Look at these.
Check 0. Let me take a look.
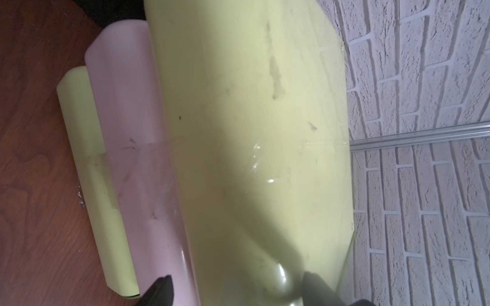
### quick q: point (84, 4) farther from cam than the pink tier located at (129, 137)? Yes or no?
yes

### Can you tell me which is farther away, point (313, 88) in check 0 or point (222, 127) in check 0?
Point (313, 88) in check 0, it's more distant.

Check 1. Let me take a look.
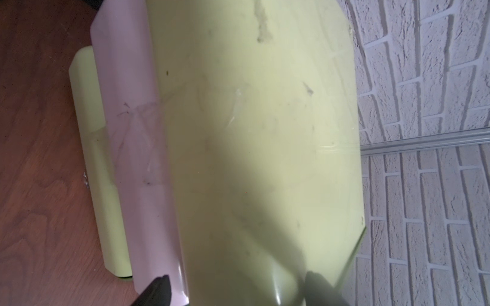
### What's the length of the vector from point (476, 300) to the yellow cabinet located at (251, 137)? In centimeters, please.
~78.3cm

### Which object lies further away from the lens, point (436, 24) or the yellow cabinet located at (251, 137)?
It's point (436, 24).

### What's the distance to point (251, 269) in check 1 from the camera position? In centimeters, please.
About 7.6cm.

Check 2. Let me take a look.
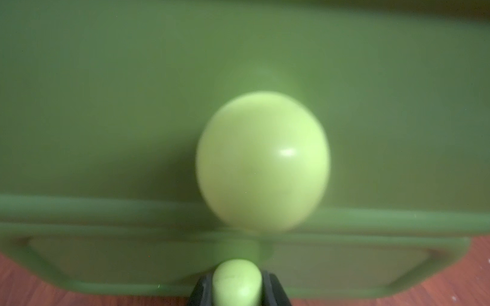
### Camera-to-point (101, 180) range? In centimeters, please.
Maybe 6.0cm.

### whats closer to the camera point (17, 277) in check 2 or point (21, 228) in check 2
It's point (21, 228) in check 2.

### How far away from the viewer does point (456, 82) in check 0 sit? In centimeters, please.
Its depth is about 51.5cm.

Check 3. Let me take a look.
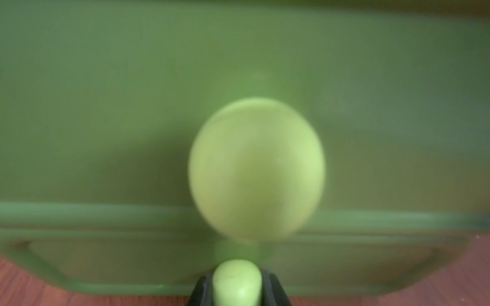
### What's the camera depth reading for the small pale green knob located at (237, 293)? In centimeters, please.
Somewhere near 7.5cm.

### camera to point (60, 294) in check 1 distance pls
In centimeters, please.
Close to 18.4cm.

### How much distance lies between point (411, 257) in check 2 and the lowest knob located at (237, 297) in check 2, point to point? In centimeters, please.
Estimated: 7.7cm.

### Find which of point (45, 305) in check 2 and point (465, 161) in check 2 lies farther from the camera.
Point (45, 305) in check 2 is further.

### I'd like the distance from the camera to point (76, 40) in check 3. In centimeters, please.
The camera is 4.1cm from point (76, 40) in check 3.

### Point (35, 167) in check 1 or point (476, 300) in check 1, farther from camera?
Point (476, 300) in check 1 is further away.

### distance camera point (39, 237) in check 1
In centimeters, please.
Point (39, 237) in check 1 sits about 17.9cm away.

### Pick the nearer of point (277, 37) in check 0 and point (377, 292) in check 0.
It looks like point (277, 37) in check 0 is nearer.

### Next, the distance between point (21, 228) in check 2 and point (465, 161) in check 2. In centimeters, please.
Approximately 14.2cm.

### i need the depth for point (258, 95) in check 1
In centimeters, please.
Somewhere near 7.9cm.

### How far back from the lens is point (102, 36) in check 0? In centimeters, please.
Roughly 12.2cm.

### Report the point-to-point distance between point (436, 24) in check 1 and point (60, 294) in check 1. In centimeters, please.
I'd say 67.5cm.

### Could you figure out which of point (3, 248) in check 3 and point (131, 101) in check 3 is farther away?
That would be point (3, 248) in check 3.

